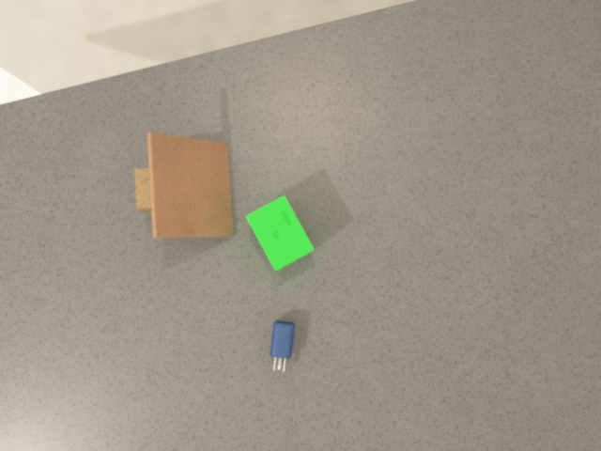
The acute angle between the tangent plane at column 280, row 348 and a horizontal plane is 1°.
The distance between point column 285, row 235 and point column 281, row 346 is 14.4cm.
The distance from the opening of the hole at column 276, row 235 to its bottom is 0.3cm.
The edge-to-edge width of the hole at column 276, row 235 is 1.0cm.
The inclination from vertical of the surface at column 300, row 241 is 90°.
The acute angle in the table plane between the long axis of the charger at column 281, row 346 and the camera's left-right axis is 83°.
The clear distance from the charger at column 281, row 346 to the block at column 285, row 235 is 6.7cm.
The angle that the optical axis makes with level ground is 86°.
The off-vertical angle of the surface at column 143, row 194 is 90°.
